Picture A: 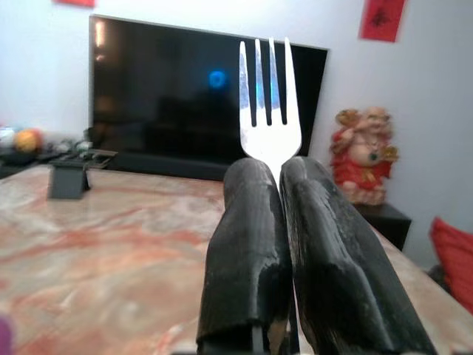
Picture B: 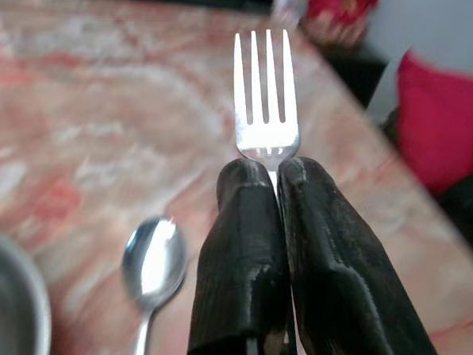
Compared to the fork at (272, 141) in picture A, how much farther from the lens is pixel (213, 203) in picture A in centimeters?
57.9
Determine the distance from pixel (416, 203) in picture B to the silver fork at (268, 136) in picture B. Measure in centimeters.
25.6
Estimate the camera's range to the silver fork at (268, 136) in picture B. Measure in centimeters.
11.5
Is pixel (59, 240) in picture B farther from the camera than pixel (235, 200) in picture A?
yes
